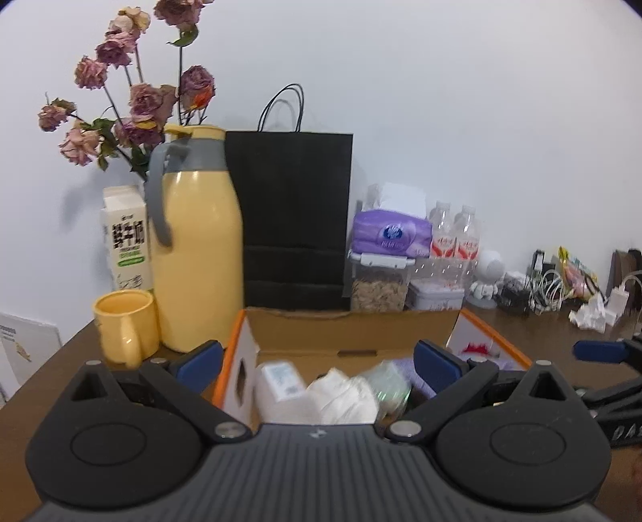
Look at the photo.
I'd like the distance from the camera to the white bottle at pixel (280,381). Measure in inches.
10.1 inches.

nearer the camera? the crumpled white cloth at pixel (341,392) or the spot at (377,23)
The crumpled white cloth at pixel (341,392).

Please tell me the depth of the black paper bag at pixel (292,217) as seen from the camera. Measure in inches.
19.9 inches.

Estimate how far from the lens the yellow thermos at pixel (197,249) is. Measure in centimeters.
36.1 centimeters.

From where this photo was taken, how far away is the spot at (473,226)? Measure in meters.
0.615 meters.

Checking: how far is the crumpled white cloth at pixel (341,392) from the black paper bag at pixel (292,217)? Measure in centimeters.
32.0 centimeters.

